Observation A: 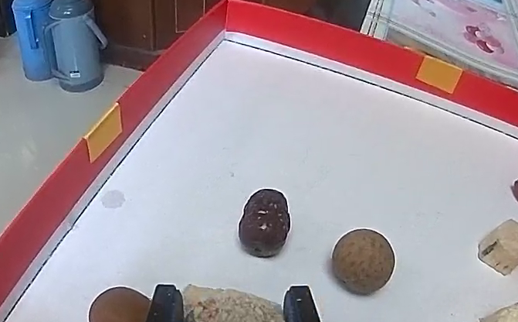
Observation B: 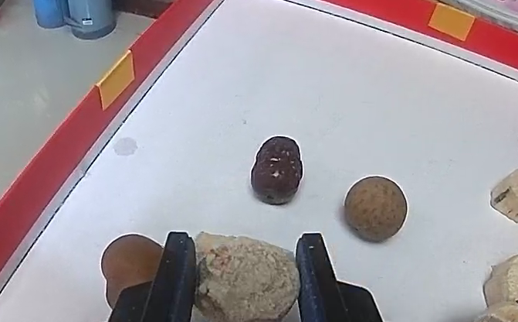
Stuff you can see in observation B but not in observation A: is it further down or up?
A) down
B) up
A
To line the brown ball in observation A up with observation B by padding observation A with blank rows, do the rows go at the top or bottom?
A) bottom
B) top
A
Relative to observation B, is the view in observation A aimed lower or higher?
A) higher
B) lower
A
